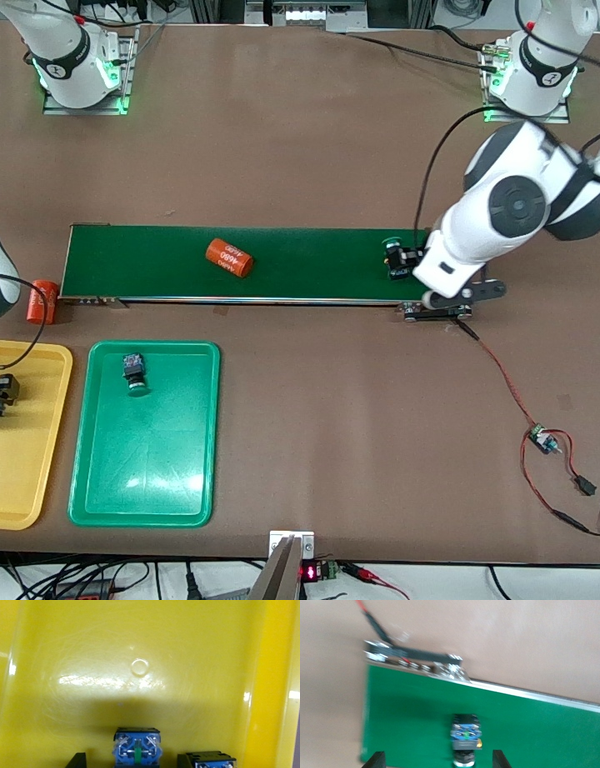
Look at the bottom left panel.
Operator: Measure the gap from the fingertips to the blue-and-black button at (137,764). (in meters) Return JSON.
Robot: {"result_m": 0.019}
